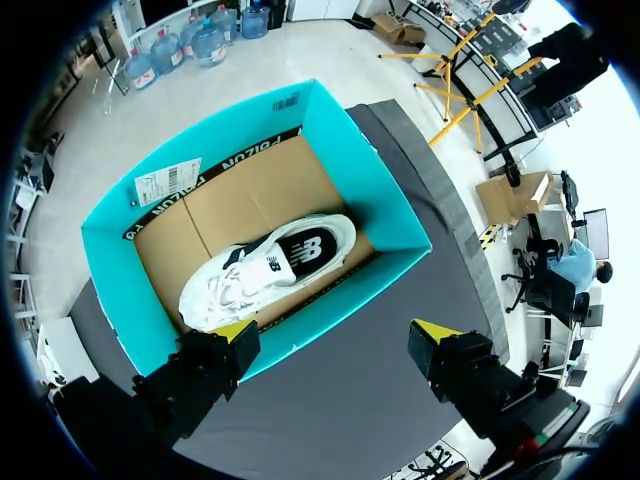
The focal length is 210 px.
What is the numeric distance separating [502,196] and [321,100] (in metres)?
1.756

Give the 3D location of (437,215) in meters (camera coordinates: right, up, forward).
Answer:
(0.236, 0.071, 0.441)

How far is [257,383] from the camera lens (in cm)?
31.0

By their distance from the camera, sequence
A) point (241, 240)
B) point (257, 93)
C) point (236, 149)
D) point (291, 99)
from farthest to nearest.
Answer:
point (257, 93) > point (241, 240) > point (236, 149) > point (291, 99)

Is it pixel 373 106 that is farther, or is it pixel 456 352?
pixel 373 106

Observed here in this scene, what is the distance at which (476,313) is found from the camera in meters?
0.458

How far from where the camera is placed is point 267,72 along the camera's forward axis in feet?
3.777

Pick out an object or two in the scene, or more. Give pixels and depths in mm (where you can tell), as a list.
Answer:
- teal cardboard box [111, 271]
- white paper tag [165, 180]: 220 mm

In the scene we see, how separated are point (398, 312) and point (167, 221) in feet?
1.561

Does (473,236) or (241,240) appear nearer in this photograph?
(241,240)

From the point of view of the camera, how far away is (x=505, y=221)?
135.2 cm

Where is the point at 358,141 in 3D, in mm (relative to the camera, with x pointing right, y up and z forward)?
(30, 133, 242)

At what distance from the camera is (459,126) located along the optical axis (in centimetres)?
158.6

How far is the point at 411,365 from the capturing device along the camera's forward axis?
39.5 cm

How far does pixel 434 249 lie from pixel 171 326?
0.549 metres

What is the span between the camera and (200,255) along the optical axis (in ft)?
0.997

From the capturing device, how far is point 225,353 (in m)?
0.066

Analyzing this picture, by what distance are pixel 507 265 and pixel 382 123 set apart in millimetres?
2078
